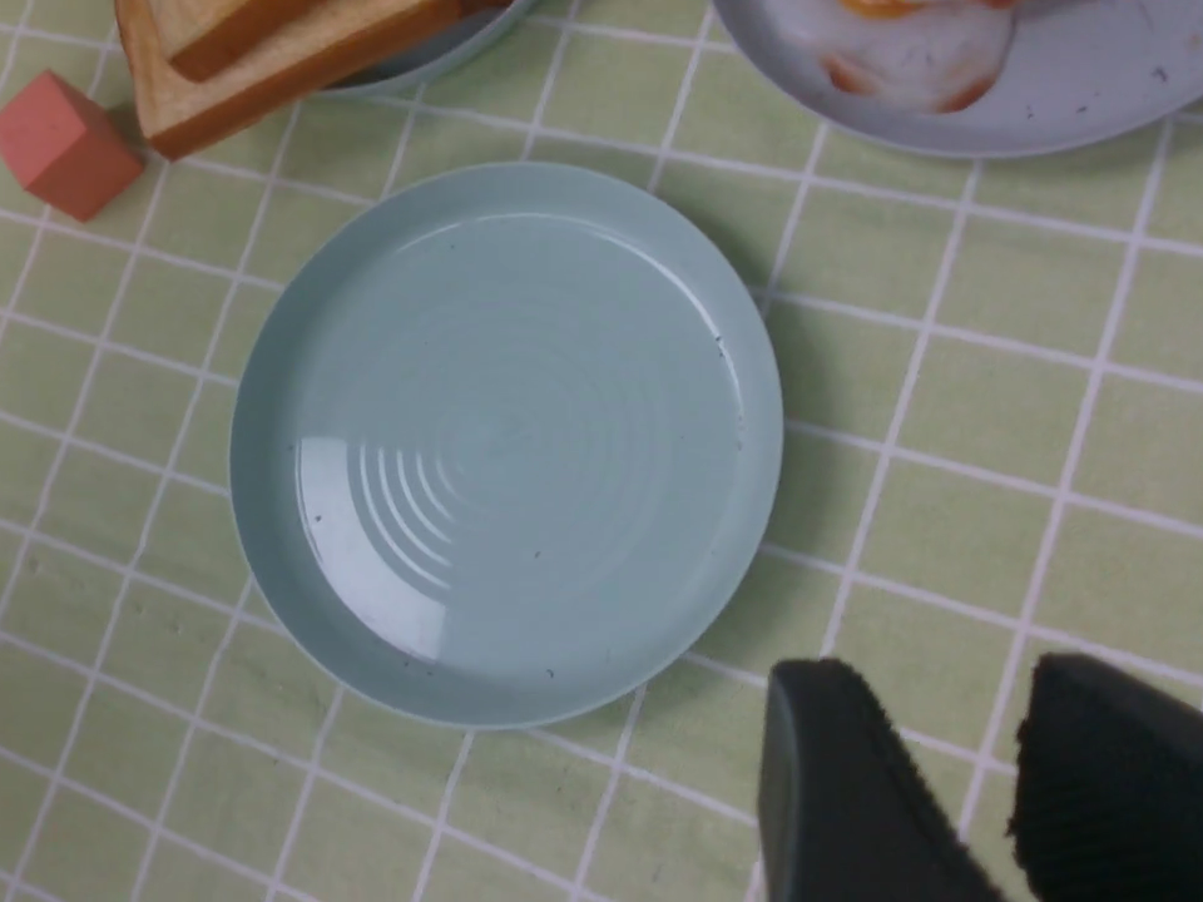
For the grey plate seen at (505, 430), the width is 0.18 m.
The egg seen at (906, 51) lies at a distance from the grey plate seen at (505, 430) of about 0.17 m.
In this image, the depth of the egg seen at (906, 51) is roughly 0.36 m.
